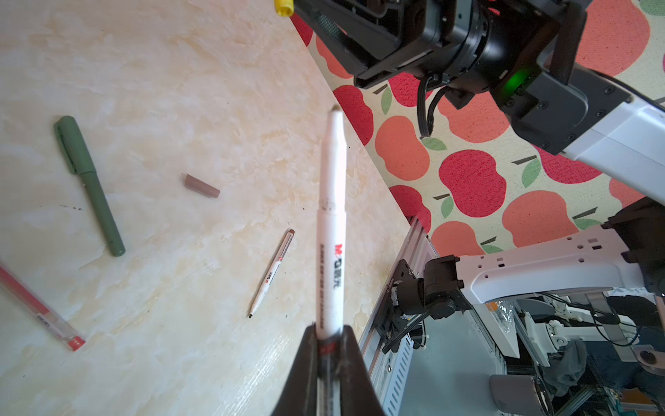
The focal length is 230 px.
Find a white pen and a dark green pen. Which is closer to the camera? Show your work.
White pen: at (278, 259), depth ~ 33.7 cm
Dark green pen: at (68, 133), depth ~ 22.3 cm
Depths: 22.3 < 33.7
Answer: dark green pen
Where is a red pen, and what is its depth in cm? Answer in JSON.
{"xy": [59, 324], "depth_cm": 18.2}
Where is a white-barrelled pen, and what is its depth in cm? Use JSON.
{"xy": [331, 215], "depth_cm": 7.8}
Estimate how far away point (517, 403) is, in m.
0.588
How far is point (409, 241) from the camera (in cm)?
65.7
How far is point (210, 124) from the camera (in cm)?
34.7
